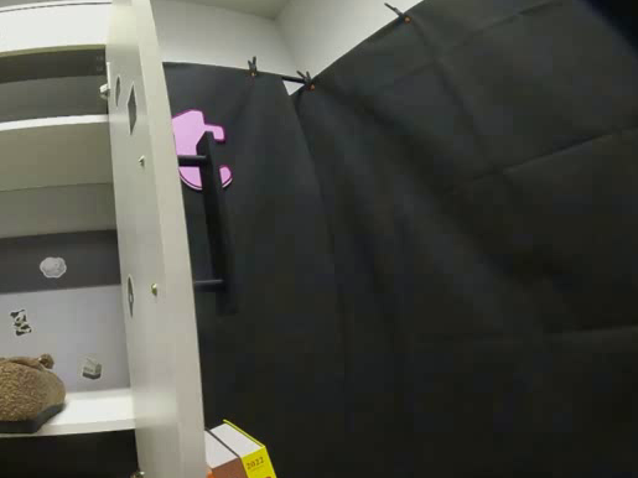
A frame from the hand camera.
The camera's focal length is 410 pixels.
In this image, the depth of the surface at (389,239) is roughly 96.9 centimeters.
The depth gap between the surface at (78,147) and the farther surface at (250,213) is 43.0 centimeters.
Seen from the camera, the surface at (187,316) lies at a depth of 20.0 centimeters.
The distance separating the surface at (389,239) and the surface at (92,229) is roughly 68.1 centimeters.
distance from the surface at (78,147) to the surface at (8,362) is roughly 40.0 centimeters
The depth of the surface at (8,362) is 29.9 centimeters.
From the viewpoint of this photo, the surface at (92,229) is 71.6 centimeters away.
